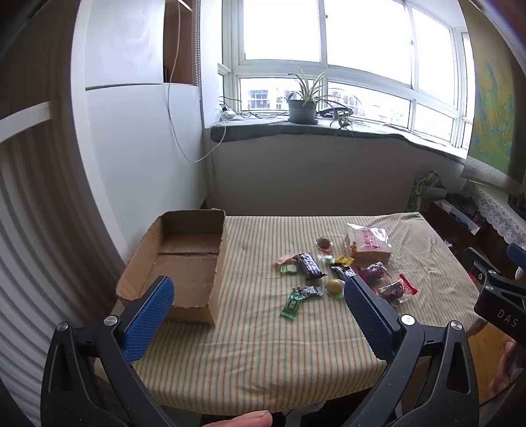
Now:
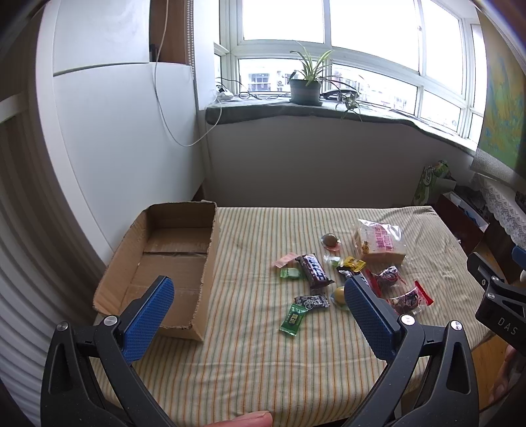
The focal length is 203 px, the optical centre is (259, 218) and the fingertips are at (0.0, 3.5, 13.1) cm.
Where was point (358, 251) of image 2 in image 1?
[348, 250]
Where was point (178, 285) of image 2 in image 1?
[190, 280]
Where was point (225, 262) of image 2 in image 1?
[232, 261]
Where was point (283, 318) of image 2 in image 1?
[284, 304]
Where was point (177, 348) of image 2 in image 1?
[191, 331]
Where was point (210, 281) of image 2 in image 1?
[220, 275]
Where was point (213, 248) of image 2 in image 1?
[223, 248]
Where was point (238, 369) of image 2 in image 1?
[245, 347]
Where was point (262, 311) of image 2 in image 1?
[265, 300]
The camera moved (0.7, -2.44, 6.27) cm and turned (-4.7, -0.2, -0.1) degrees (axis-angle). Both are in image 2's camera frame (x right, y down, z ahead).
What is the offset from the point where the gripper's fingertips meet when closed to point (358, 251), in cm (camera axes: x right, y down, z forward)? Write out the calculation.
In image 1: (348, 250)
Lens distortion: small
Without the rotation = (348, 250) rotated by (4.7, 0.2, 0.1) degrees = (348, 233)
Disparity in y = 233 - 251 = -18 px
Pixels from centre = 233 - 218 = 15 px
Depth = (focal length × move down - pixels from centre × move ahead) / disparity = (203 × (-2.44) - 15 × 6.27) / (-18) = (-495.32 - 94.05) / (-18) = -589.37 / (-18) = 32.7 cm
Right of the camera ≈ 17.7 cm
Down from the camera ≈ 5.9 cm
From the fingertips = (right, down, depth) - fingertips = (17.7, 5.9, 32.7) - (0.0, 3.5, 13.1) = (17.7, 2.4, 19.6) cm
Would the fingertips close on that exact spot? no
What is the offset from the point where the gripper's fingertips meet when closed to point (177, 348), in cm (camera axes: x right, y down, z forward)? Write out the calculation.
In image 1: (191, 331)
Lens distortion: too large to triangulate
Estimated depth ≈ 21.9 cm
Right of the camera ≈ -11.3 cm
Down from the camera ≈ 17.9 cm
From the fingertips = (right, down, depth) - fingertips = (-11.3, 17.9, 21.9) - (0.0, 3.5, 13.1) = (-11.3, 14.4, 8.8) cm
Would the fingertips close on that exact spot? no
